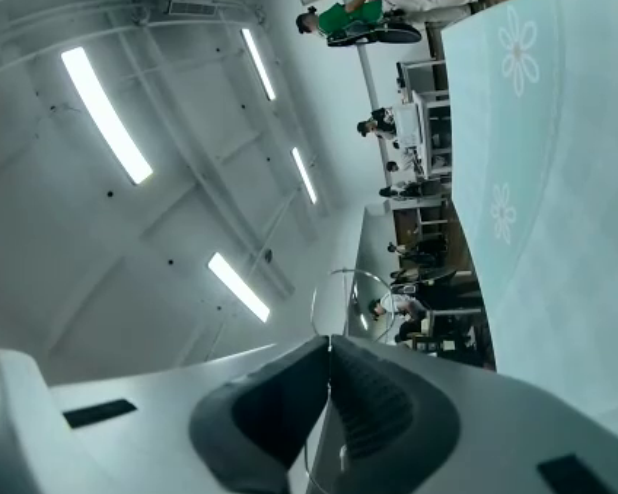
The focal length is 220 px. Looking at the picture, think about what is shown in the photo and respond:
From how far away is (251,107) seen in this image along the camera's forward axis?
342.3 cm

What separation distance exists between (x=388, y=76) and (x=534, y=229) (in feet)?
14.440

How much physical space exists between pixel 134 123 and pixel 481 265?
3.290 meters

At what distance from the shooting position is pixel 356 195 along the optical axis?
522.0cm

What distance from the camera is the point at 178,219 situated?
266.6cm

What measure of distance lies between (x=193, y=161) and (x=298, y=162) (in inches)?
69.47

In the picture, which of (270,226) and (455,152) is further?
(270,226)

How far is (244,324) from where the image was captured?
353.2cm

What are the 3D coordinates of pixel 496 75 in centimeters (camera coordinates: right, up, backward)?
(39.1, 36.2, -28.8)

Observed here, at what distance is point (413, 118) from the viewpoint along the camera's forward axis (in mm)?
1827

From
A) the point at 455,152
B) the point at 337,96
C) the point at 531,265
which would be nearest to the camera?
the point at 531,265

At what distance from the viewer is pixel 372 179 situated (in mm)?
4797

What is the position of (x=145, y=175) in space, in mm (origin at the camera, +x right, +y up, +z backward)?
(-1358, 560, -1550)

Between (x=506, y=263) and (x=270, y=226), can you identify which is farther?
(x=270, y=226)

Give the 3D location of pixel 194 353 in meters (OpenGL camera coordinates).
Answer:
(-1.617, -1.501, -2.816)

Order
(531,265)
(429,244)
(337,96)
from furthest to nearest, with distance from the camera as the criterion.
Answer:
(429,244), (337,96), (531,265)

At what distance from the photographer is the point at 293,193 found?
4.327 m

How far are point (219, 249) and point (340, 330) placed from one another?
89.59 inches

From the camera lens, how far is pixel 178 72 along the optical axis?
2.240m

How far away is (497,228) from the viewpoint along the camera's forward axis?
448 mm

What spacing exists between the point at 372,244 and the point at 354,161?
2.020m

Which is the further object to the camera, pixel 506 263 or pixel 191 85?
pixel 191 85

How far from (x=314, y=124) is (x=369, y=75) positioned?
4.974 ft
